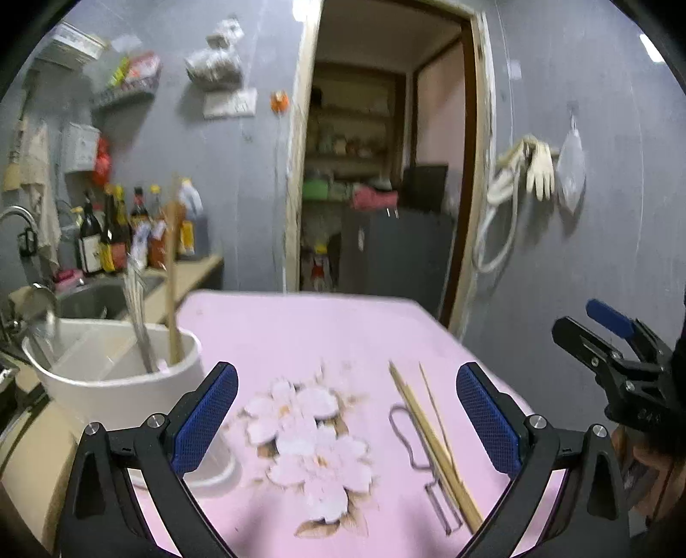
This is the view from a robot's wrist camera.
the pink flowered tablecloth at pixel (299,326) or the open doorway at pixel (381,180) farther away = open doorway
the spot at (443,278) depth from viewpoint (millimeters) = 1417
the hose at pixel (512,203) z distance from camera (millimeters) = 811
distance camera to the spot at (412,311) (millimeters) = 510
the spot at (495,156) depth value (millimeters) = 819
